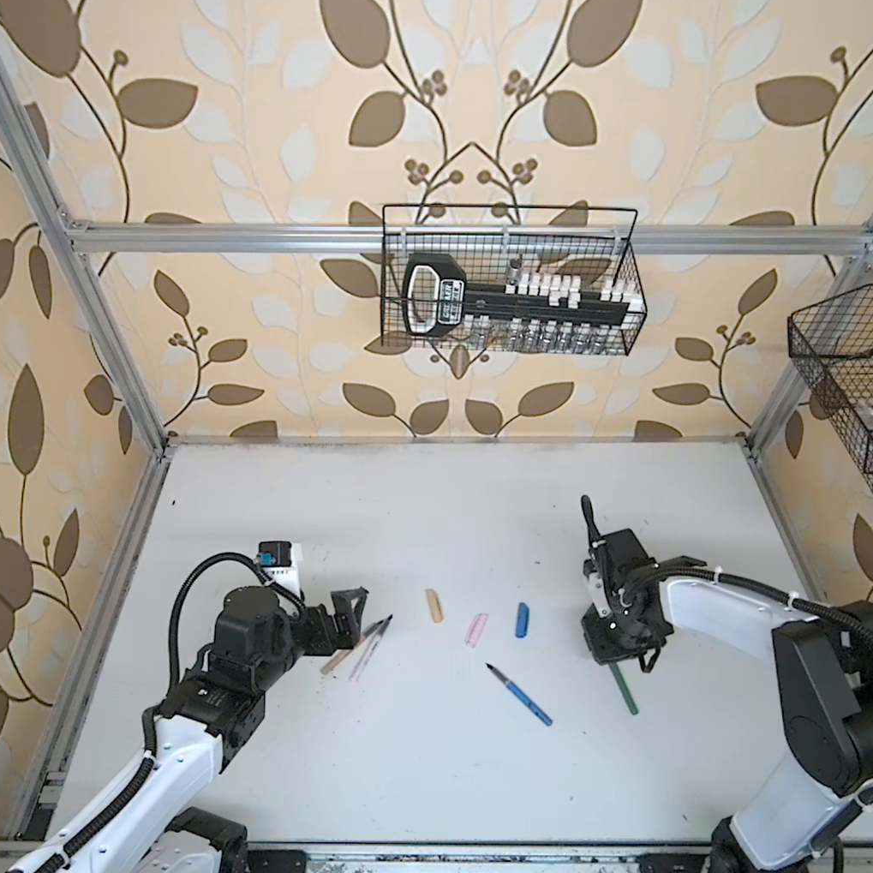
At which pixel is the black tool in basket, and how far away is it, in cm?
(439, 295), 84.5 cm
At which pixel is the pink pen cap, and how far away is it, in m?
(477, 625), 0.966 m
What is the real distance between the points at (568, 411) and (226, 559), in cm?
73.6
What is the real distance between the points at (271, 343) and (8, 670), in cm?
63.2
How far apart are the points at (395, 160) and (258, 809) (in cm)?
88.9
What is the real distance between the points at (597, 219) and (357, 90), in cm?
37.7
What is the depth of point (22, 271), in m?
0.881
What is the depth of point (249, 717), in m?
0.616
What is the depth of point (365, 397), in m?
1.182
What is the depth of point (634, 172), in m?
0.875
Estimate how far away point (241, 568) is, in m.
0.729
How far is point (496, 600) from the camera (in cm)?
100.4
